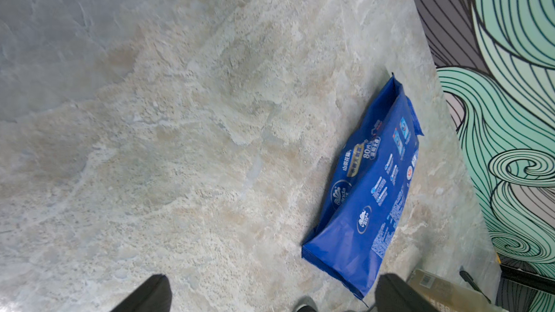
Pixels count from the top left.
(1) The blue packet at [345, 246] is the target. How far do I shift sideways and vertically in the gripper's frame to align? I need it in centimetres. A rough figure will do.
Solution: You'd move 7 centimetres to the right and 8 centimetres down.
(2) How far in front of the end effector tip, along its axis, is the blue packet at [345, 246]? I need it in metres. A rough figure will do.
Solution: Close to 0.10 metres.
